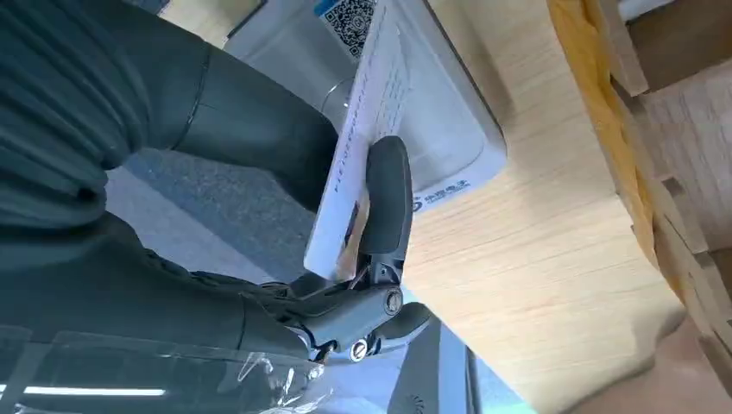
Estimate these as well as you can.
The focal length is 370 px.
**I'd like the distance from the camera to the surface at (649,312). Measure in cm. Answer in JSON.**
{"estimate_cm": 31.5}

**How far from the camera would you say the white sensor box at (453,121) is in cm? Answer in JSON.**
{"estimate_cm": 16.8}

